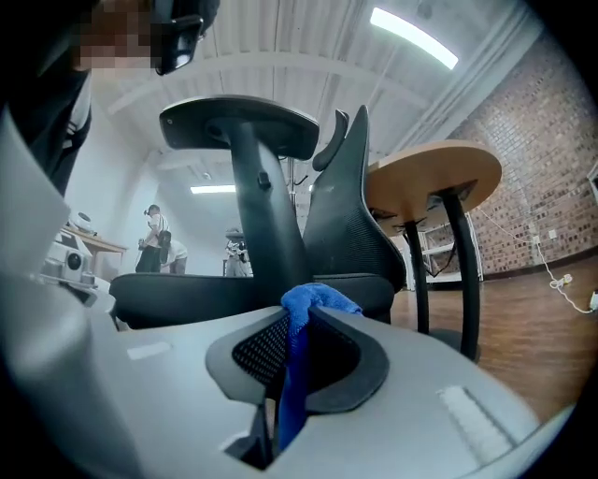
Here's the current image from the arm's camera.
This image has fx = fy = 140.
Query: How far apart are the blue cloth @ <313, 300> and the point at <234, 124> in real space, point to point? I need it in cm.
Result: approx 21.8 cm
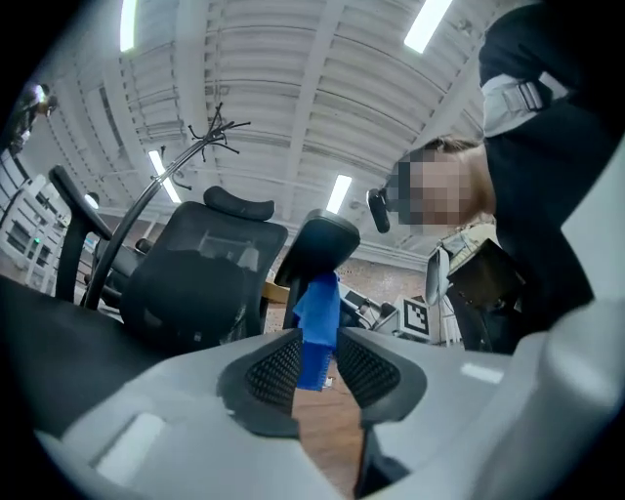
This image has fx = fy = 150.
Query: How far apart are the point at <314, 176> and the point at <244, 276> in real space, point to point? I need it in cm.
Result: approx 227.1 cm
